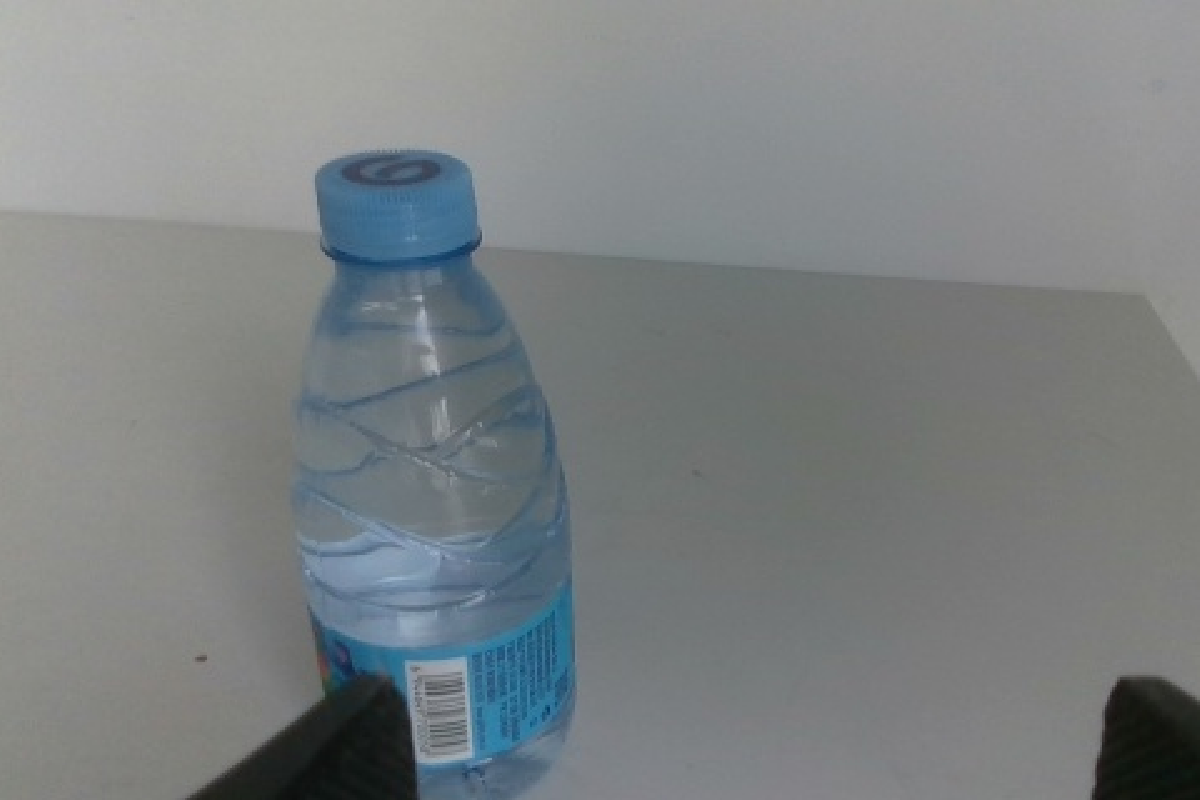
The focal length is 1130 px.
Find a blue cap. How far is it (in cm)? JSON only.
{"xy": [398, 216], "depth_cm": 21.5}
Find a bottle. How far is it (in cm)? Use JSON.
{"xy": [428, 488], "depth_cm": 24.2}
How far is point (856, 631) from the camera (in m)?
0.373
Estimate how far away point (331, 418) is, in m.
0.240
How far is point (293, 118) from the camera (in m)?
0.610
